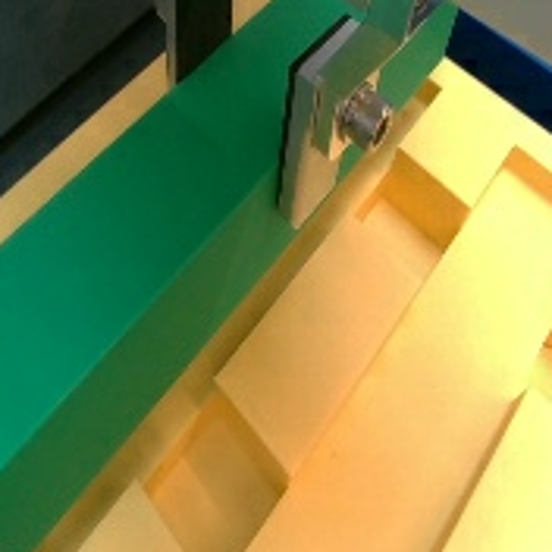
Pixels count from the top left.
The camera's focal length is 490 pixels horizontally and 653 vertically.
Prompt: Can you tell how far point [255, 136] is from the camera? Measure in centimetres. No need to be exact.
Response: ~13 cm

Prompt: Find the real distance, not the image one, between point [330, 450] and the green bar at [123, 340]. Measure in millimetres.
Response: ~82 mm

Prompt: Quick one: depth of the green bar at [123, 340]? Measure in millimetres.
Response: ~107 mm

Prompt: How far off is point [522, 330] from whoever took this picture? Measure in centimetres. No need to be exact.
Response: ~19 cm

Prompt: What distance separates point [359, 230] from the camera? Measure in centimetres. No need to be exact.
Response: ~18 cm

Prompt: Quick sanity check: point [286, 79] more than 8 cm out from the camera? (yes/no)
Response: yes

